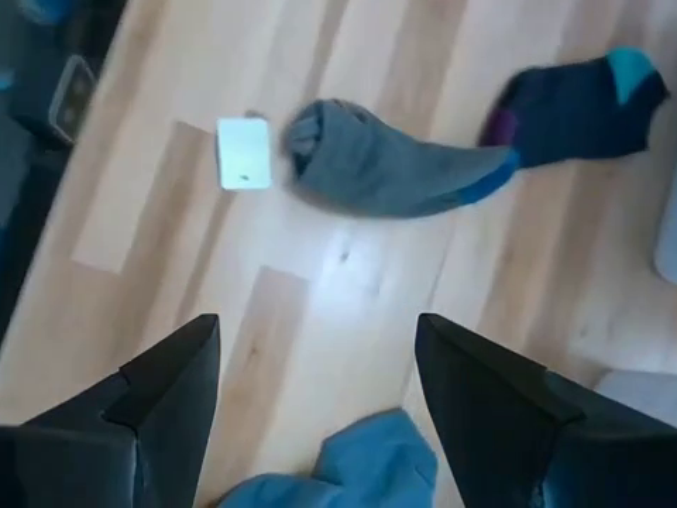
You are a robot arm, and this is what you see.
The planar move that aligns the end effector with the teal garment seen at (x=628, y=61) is 0.284 m to the right and 0.076 m up.
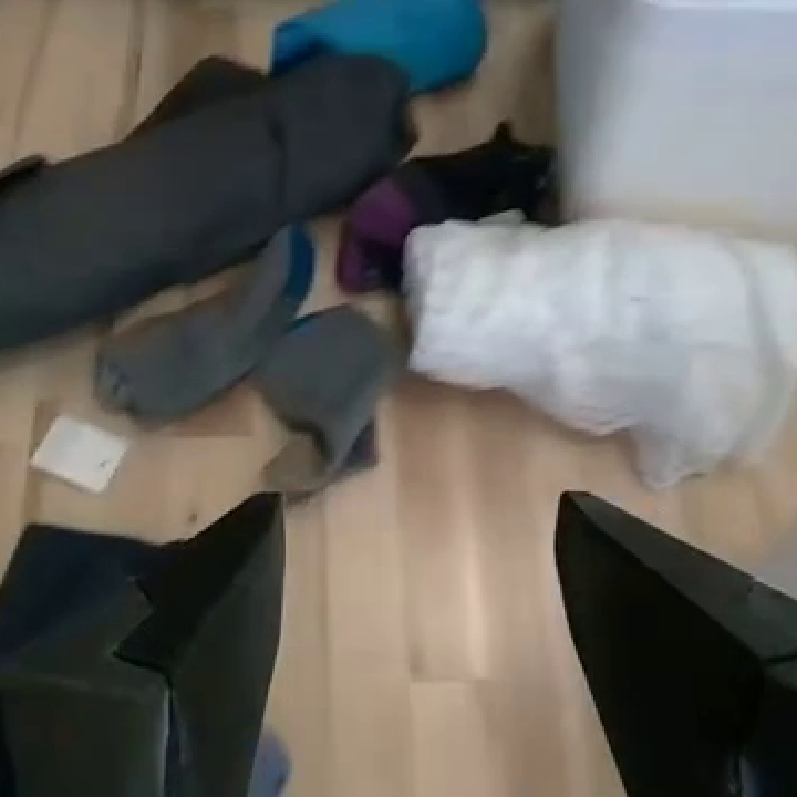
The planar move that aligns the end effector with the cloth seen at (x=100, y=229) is 0.155 m to the left and 0.004 m up.
